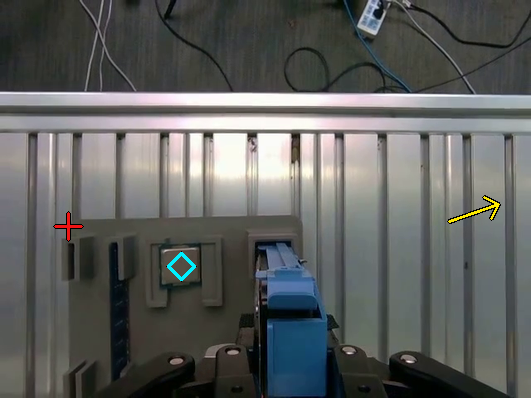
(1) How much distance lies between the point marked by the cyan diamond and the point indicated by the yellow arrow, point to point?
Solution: Roughly 29.6 cm.
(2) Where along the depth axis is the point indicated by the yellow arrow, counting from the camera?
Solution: Roughly 30.6 cm.
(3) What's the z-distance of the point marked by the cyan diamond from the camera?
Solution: Roughly 28.1 cm.
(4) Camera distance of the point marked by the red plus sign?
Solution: Roughly 29.1 cm.
